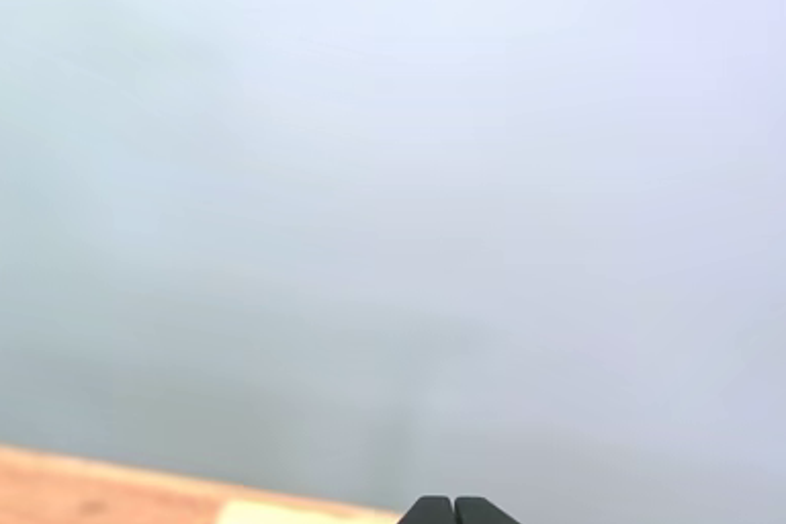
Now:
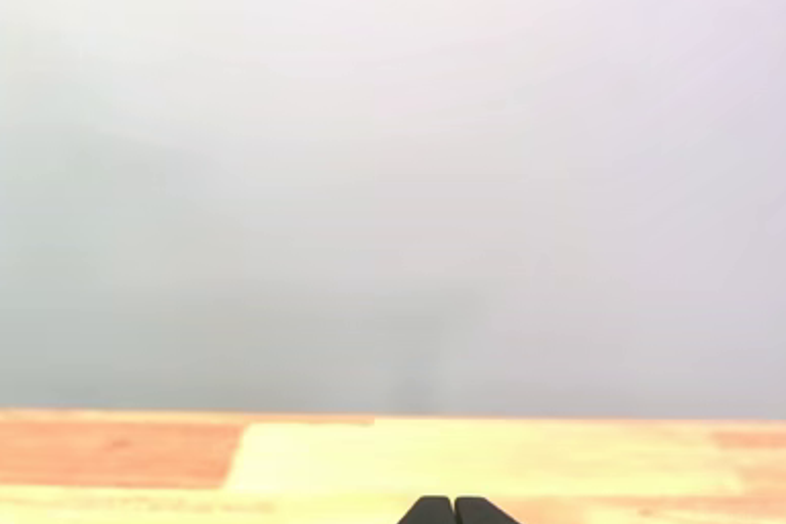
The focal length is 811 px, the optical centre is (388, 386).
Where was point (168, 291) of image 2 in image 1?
[165, 281]
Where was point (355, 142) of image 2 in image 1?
[376, 164]
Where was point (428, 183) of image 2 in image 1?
[444, 217]
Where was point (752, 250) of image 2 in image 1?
[753, 333]
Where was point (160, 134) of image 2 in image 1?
[178, 124]
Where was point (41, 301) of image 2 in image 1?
[34, 270]
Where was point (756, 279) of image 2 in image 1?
[752, 361]
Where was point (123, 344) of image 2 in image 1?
[112, 325]
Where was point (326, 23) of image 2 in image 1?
[365, 41]
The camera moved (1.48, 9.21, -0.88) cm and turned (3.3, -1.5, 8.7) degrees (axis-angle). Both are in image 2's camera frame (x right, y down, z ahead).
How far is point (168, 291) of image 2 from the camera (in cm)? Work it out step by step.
Match in image 1: (165, 281)
Lens distortion: small
Corrected for the turn = (165, 281) rotated by (-3.3, 1.5, -8.7) degrees = (179, 361)
Disparity in y = 361 - 291 = 70 px
Pixels from centre = 361 - 386 = -25 px
Depth = (focal length * move down - pixels from centre * move ahead) / disparity = (811 * 9.21 - (-25) * (-0.88)) / 70 = (7469.31 - 22) / 70 = 7447.31 / 70 = 106.4 cm
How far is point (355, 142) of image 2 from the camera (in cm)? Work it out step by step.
Match in image 1: (376, 164)
Lens distortion: small
Corrected for the turn = (376, 164) rotated by (-3.3, 1.5, -8.7) degrees = (368, 216)
Disparity in y = 216 - 142 = 74 px
Pixels from centre = 216 - 386 = -170 px
Depth = (focal length * move down - pixels from centre * move ahead) / disparity = (811 * 9.21 - (-170) * (-0.88)) / 74 = (7469.31 - 149.6) / 74 = 7319.71 / 74 = 98.9 cm
